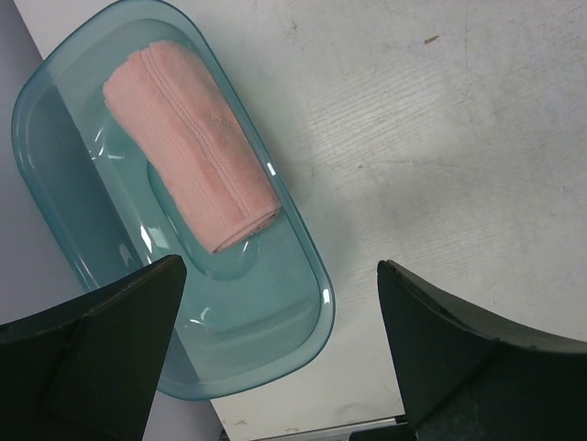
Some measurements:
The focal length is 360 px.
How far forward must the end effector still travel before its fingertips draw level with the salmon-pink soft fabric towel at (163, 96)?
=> 19.7 cm.
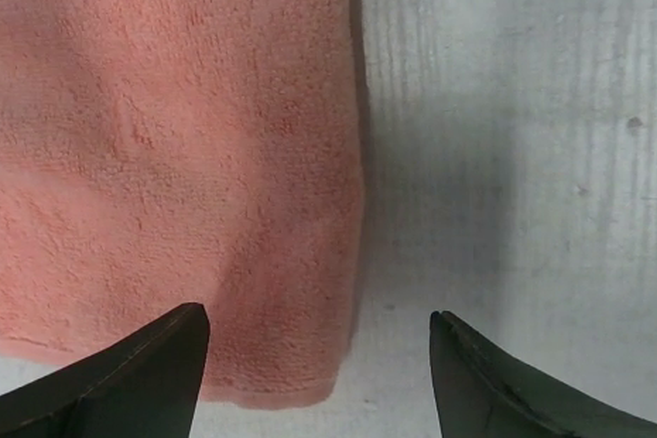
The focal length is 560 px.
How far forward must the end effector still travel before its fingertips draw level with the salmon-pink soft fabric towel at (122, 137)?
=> 4.5 cm.
